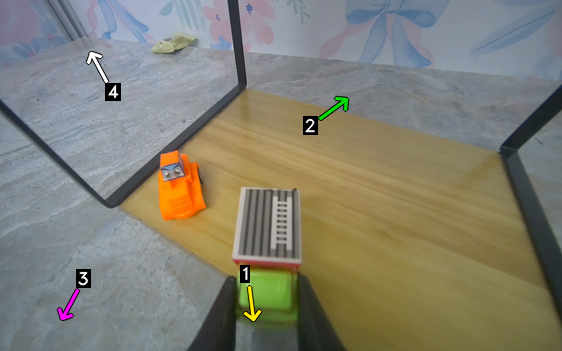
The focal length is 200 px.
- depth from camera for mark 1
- 0.082 m
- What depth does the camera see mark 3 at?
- 0.118 m
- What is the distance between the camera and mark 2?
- 0.267 m
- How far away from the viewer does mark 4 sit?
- 0.400 m
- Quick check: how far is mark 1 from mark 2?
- 0.265 m
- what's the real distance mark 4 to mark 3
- 0.481 m
